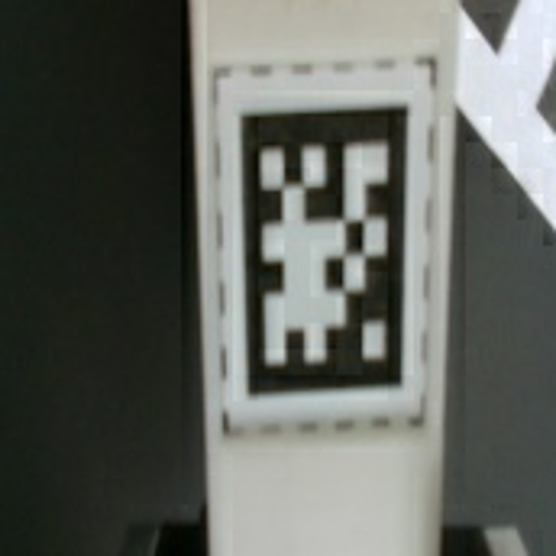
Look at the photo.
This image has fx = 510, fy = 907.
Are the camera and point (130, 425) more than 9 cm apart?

yes

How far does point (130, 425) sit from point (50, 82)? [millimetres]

approx. 53 mm

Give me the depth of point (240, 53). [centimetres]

approx. 6.4 cm

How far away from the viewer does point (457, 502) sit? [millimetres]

approx. 151 mm

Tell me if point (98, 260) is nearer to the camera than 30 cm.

yes

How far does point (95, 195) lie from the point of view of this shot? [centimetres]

approx. 12.7 cm

